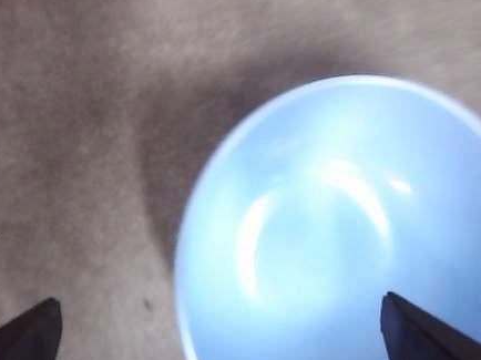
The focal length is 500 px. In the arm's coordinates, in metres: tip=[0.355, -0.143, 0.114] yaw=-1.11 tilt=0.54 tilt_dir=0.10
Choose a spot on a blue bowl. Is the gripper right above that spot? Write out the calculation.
Blue bowl: pixel (361, 187)
Spot straight below the gripper: (198, 296)
Offset right in the image ≈ 0.075 m
Offset up in the image ≈ 0.042 m
Image right, in the arm's axes = (cos(yaw), sin(yaw)) = (cos(-1.11), sin(-1.11)) = (0.445, -0.896)
Image up, in the arm's axes = (-sin(yaw), cos(yaw)) = (0.896, 0.445)
Move = offset right · image right + offset up · image up = 0.075 · (0.445, -0.896) + 0.042 · (0.896, 0.445) = (0.071, -0.049) m
New position = tip + move = (0.355, -0.143) + (0.071, -0.049) = (0.426, -0.192) m
Length of the move = √(0.071² + (-0.049)²) = 0.086 m
Lined up (within 0.02 m)? 0.086 ≥ 0.02, so no
